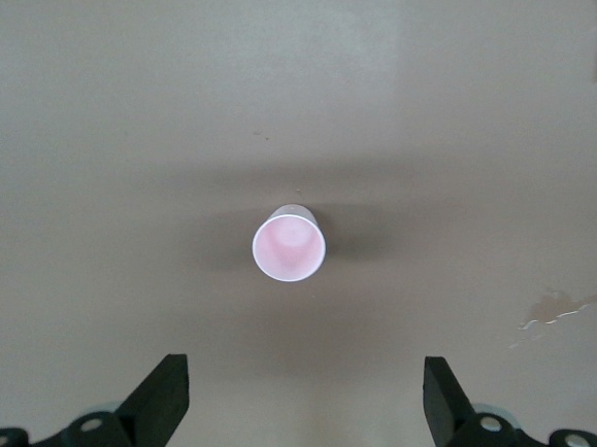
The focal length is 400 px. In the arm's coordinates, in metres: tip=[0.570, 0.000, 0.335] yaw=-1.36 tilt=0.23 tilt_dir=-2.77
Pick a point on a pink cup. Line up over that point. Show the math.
Pink cup: at (287, 243)
Where the gripper would land: (313, 180)
Gap right in the image ≈ -0.036 m
Gap up in the image ≈ -0.078 m
Image right, in the arm's axes = (cos(yaw), sin(yaw)) = (cos(-1.36), sin(-1.36)) = (0.209, -0.978)
Image up, in the arm's axes = (-sin(yaw), cos(yaw)) = (0.978, 0.209)
Move = gap right × image right + gap up × image up = -0.036 × (0.209, -0.978) + (-0.078) × (0.978, 0.209) = (-0.084, 0.019) m
New position = tip + move = (0.570, 0.000) + (-0.084, 0.019) = (0.486, 0.019) m
Distance to move = √((-0.084)² + 0.019²) = 0.086 m
Lined up already (within 0.02 m)? 0.086 ≥ 0.02, so no
